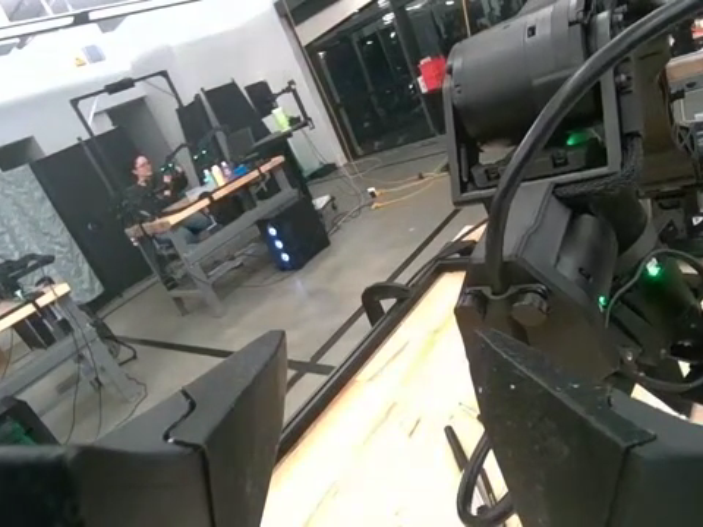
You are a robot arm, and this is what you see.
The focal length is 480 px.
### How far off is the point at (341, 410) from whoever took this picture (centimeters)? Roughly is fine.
63 cm.

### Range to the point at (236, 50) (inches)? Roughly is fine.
211 in.

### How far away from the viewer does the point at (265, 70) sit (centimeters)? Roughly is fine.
557 cm.

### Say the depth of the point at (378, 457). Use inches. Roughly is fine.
21 in.

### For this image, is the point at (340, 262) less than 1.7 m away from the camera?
No.

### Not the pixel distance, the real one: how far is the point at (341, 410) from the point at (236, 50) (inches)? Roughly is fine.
219 in.

